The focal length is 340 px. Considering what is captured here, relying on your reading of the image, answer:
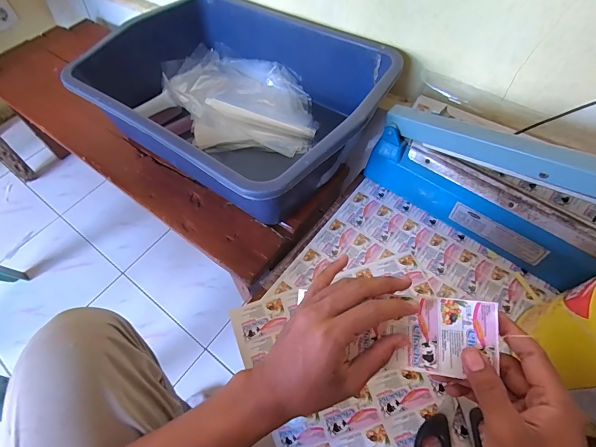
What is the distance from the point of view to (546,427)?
248mm

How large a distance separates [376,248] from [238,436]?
0.316 meters

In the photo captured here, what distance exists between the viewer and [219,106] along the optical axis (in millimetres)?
636

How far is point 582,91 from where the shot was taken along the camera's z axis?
0.459 metres

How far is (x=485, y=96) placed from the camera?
21.04 inches

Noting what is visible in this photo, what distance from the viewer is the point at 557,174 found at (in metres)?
0.394

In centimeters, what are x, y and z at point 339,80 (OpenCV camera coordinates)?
(7.6, -26.9, 63.8)

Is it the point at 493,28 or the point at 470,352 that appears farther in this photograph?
the point at 493,28

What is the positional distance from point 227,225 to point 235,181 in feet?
0.507

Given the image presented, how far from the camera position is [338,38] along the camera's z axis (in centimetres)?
58.5

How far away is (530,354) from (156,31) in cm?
79.2

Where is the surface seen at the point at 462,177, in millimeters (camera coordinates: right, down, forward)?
(226, -63, 475)

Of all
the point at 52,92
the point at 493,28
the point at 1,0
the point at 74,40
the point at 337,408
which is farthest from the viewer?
the point at 1,0

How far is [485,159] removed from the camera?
44.9 cm

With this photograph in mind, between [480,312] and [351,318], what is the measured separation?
116mm

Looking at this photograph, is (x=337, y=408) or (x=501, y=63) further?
(x=501, y=63)

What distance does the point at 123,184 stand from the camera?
63.1 centimetres

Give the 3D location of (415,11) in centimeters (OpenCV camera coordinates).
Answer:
(17.6, -32.0, 51.6)

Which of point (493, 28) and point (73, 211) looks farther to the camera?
point (73, 211)

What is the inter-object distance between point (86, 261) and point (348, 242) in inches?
28.07

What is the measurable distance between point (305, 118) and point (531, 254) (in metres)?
0.440

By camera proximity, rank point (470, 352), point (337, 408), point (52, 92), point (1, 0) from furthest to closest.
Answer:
point (1, 0)
point (52, 92)
point (337, 408)
point (470, 352)

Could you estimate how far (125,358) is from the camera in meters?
0.340
